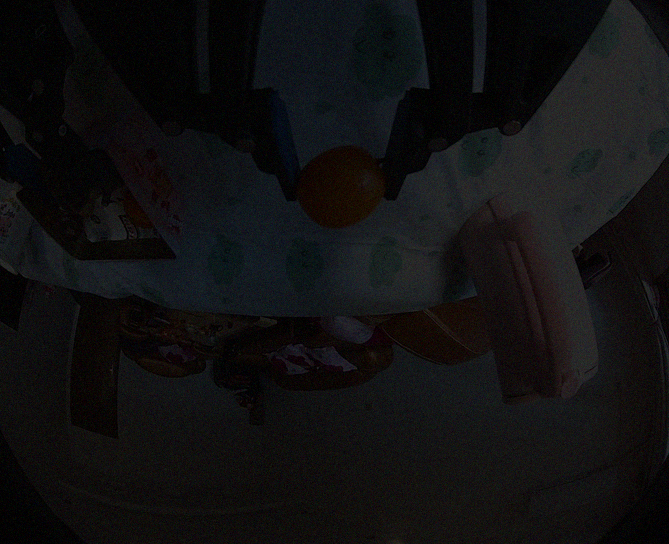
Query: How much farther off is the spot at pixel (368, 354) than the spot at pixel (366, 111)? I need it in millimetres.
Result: 2197mm
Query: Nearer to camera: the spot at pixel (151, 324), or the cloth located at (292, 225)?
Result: the cloth located at (292, 225)
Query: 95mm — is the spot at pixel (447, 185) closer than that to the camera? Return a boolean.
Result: false
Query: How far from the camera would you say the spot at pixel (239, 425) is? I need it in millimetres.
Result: 3539mm
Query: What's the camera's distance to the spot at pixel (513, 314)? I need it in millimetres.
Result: 203mm
